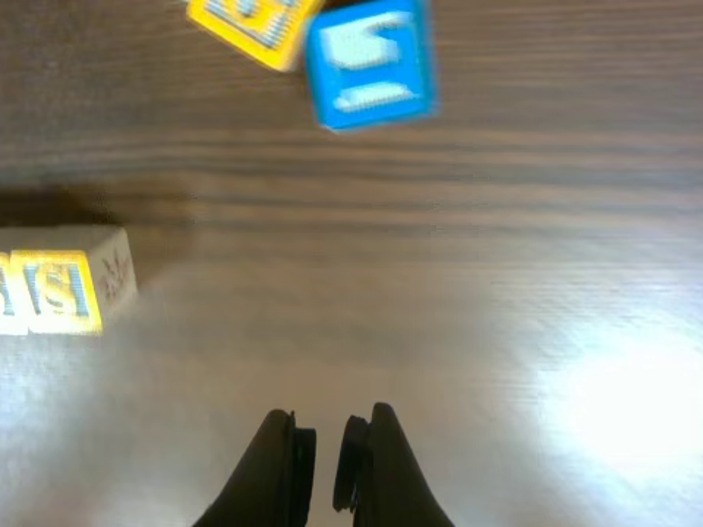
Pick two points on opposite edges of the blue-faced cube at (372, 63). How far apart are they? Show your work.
True size ~ 3.3 cm
Opposite edges: (309, 72), (431, 55)
Size in pixels = sqrt((431 - 309)**2 + (72 - 55)**2) = 123 px
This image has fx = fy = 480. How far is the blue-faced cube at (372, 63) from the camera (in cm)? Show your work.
Distance = focal length * true size / size in pixels = 480 * 3.3 / 123 = 12.9 cm
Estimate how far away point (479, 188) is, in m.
0.166
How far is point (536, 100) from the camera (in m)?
0.153
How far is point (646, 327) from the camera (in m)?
0.179
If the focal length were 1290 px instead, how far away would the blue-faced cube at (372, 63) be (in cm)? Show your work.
Distance = focal length * true size / size in pixels = 1290 * 3.3 / 123 = 34.6 cm
